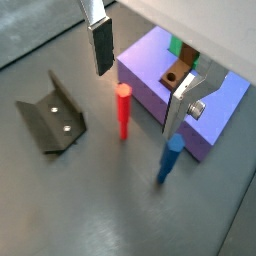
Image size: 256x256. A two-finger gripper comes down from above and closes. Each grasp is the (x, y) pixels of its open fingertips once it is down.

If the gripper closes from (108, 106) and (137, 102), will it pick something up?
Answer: Yes

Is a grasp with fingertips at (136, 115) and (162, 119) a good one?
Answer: No

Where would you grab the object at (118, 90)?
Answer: [[111, 107], [136, 107]]

